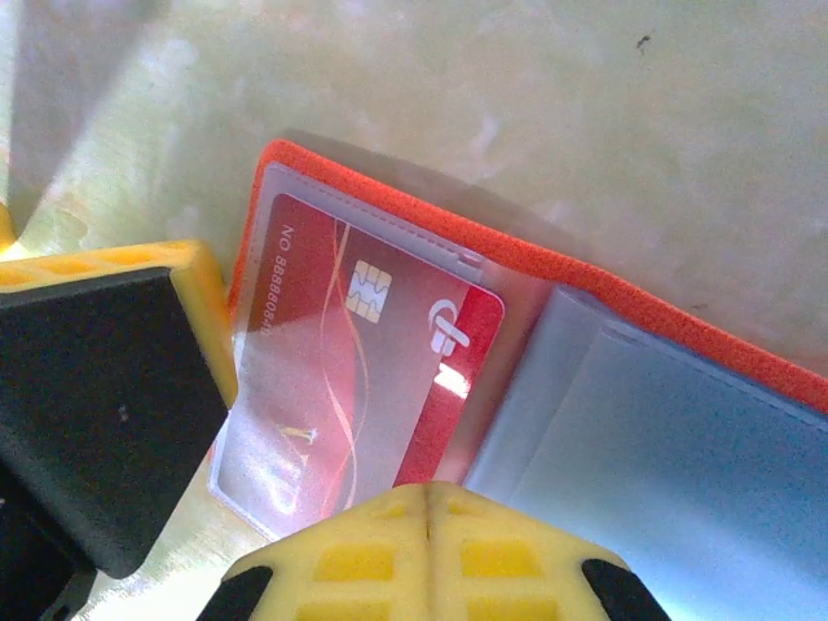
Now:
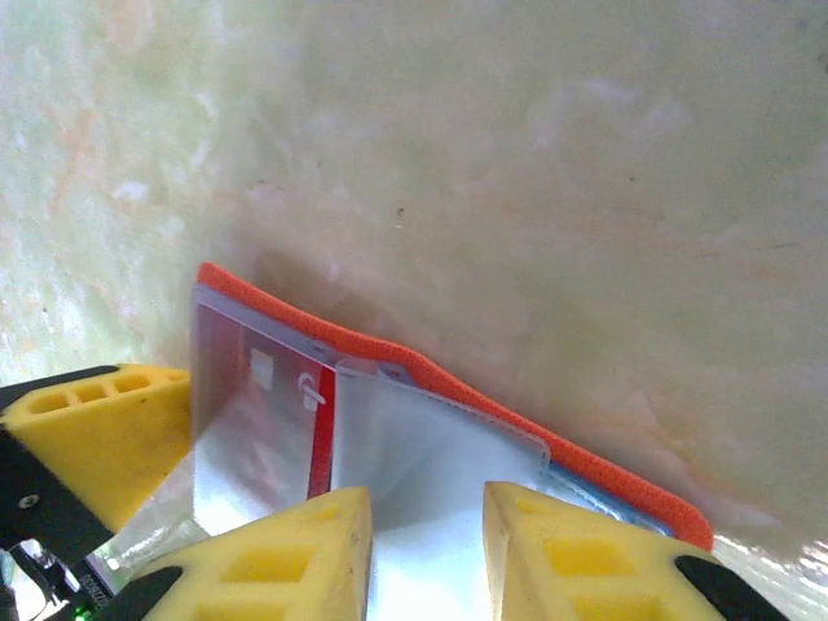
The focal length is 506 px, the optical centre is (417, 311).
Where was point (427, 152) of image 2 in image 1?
out of view
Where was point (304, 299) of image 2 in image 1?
[417, 173]
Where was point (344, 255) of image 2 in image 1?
[512, 107]
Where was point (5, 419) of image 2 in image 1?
out of view
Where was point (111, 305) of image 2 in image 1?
[23, 180]
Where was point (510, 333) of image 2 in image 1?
[796, 228]
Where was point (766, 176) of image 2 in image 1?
out of view
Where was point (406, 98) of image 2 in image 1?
out of view
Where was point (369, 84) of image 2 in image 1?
out of view
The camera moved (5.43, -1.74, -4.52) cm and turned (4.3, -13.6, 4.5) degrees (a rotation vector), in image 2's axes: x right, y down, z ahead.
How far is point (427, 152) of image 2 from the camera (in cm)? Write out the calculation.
Match in image 1: out of view, so can't triangulate
Depth by eye ≈ 10.9 cm
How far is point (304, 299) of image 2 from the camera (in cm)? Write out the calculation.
Match in image 1: (417, 173)
Lens distortion: small
Corrected for the turn = (417, 173) rotated by (-4.3, 13.6, -4.5) degrees = (529, 206)
Shift in x = 529 - 304 = 225 px
Pixels from centre = 529 - 417 = 112 px
Depth = (focal length · move right - pixels from centre · move ahead) / shift = (506 · 5.43 - 112 · (-4.52)) / 225 = (2747.58 - (-506.24)) / 225 = 3253.82 / 225 = 14.5 cm
